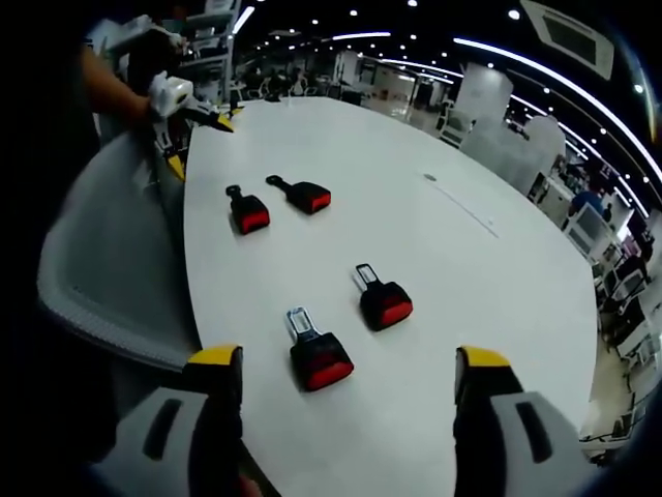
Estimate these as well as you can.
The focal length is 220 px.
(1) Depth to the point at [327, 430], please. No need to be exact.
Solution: 6 inches
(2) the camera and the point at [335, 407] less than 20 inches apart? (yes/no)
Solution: Yes
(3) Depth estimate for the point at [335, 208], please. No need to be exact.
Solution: 15 inches
